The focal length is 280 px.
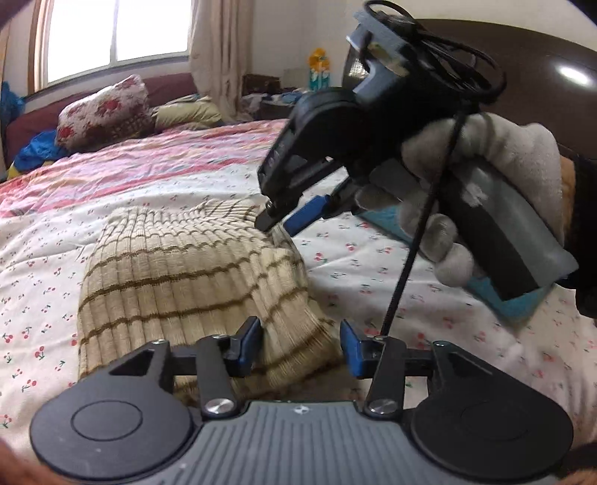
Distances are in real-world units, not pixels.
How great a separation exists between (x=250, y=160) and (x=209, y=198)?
0.768 ft

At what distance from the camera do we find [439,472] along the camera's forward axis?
0.121 ft

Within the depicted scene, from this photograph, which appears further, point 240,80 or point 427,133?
point 240,80

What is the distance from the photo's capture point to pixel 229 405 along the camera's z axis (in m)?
0.06

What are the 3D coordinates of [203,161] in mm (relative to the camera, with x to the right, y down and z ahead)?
(-233, -234, 606)

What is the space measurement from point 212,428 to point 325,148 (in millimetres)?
148

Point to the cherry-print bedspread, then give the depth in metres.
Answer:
(373, 276), 0.286 metres

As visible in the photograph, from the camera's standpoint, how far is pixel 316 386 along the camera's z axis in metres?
0.17

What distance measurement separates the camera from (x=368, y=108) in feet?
0.43

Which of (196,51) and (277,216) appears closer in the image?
(277,216)

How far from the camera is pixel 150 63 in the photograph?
1.51m

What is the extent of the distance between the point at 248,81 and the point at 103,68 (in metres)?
1.21

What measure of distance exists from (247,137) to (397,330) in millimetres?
785

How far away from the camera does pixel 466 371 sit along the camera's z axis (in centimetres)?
7.6

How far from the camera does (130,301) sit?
0.483 feet

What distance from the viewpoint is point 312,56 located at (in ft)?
5.09

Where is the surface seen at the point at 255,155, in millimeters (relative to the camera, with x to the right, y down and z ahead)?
(-113, -259, 648)

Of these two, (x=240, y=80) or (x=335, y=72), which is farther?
(x=240, y=80)
